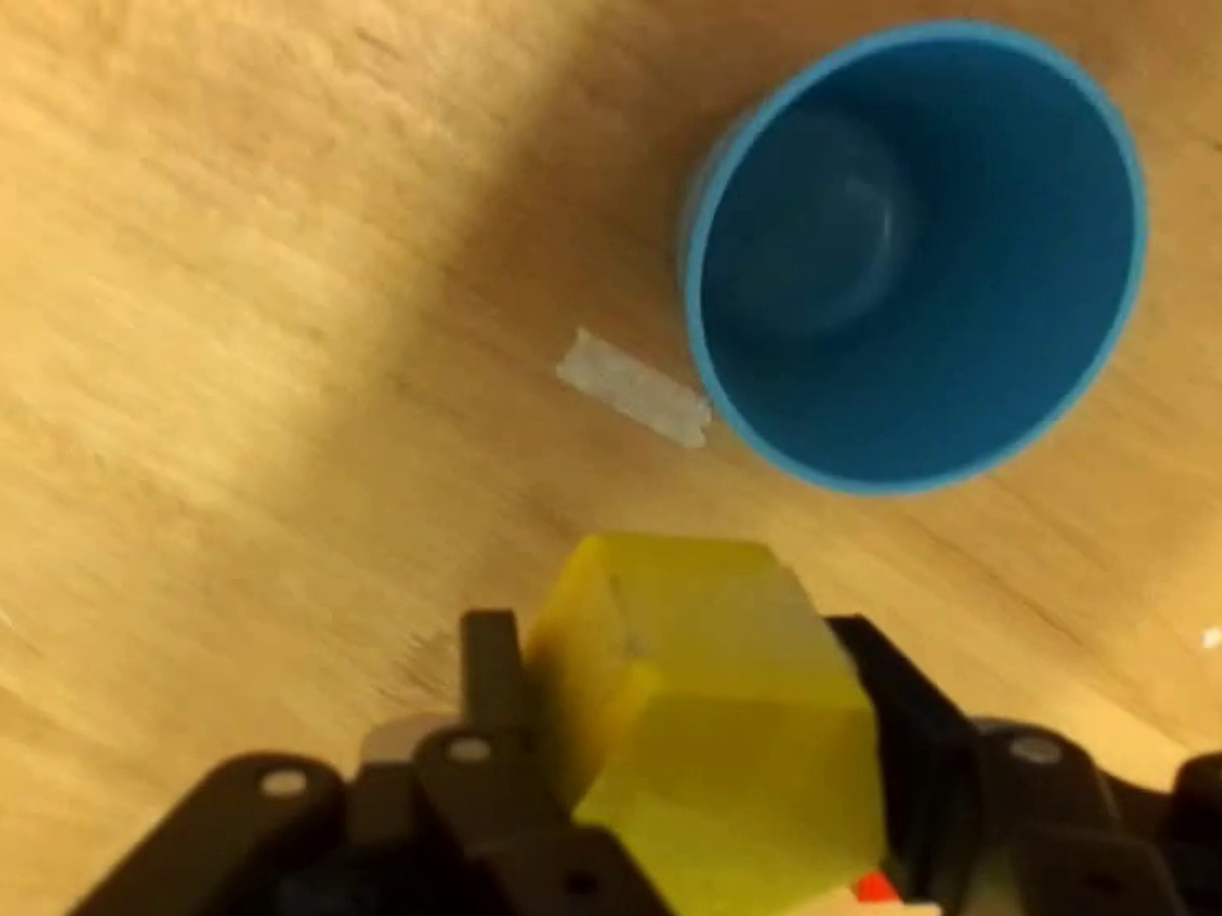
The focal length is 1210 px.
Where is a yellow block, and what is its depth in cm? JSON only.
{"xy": [708, 709], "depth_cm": 13.0}
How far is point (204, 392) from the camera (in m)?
0.314
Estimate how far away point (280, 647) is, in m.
0.341
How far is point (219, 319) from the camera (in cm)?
30.7
